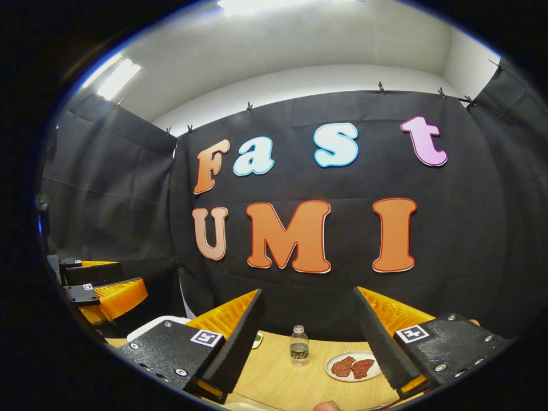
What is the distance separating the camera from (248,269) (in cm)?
74.2

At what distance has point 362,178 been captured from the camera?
23.47 inches

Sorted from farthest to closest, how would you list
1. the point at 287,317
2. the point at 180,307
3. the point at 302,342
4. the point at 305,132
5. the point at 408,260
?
the point at 180,307, the point at 305,132, the point at 287,317, the point at 408,260, the point at 302,342

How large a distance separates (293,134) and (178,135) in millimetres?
1010

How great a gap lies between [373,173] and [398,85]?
0.69m

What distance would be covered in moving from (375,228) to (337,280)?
0.25m

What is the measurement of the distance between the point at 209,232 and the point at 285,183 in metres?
0.47

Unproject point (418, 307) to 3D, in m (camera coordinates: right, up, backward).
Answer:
(0.499, -0.427, -0.403)

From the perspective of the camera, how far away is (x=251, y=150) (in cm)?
84.6

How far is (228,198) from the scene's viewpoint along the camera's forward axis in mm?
841

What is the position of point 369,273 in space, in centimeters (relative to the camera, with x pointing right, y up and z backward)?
(31.8, -26.5, -52.5)

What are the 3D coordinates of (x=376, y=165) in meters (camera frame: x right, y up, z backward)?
(0.369, 0.172, -0.581)

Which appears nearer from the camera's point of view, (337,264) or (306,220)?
(337,264)

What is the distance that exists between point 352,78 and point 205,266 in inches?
55.85

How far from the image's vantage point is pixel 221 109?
41.03 inches

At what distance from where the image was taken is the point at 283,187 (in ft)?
2.38

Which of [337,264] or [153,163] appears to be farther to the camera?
[153,163]

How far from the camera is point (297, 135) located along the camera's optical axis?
2.454 ft

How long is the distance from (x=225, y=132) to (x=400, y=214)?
977 mm

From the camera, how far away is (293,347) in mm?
366

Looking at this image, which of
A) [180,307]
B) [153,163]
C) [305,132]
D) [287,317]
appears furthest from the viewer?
[153,163]

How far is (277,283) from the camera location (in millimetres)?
673

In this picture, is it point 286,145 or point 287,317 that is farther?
point 286,145
